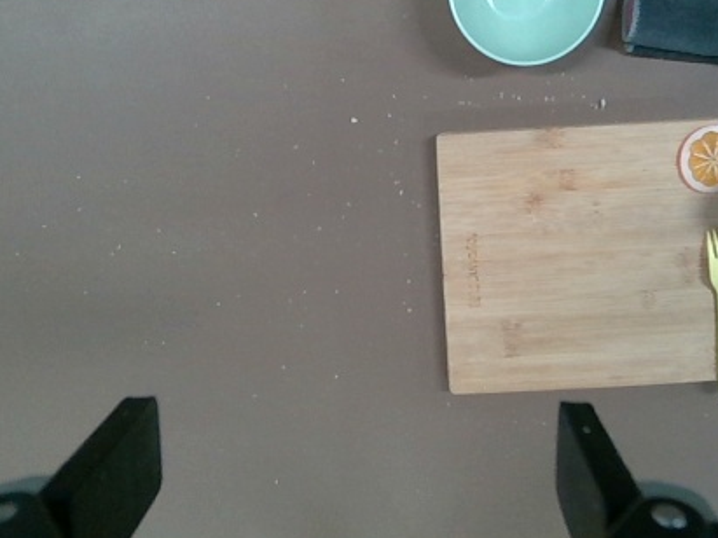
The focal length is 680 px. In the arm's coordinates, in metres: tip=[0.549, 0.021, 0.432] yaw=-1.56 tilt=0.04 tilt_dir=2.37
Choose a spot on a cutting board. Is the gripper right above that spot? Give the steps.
Cutting board: at (573, 226)
Going straight down, the gripper lands at: (407, 168)
Gap right in the picture ≈ 0.143 m
Gap up in the picture ≈ -0.050 m
Picture right, in the arm's axes = (cos(yaw), sin(yaw)) = (cos(-1.56), sin(-1.56)) = (0.011, -1.000)
Picture up, in the arm's axes = (-sin(yaw), cos(yaw)) = (1.000, 0.011)
Move = gap right * picture right + gap up * picture up = 0.143 * (0.011, -1.000) + (-0.050) * (1.000, 0.011) = (-0.048, -0.144) m
Target = tip + move = (0.549, 0.021) + (-0.048, -0.144) = (0.501, -0.123) m
Distance to move = sqrt((-0.048)^2 + (-0.144)^2) = 0.152 m
Lined up (within 0.02 m)? 0.152 >= 0.02, so no
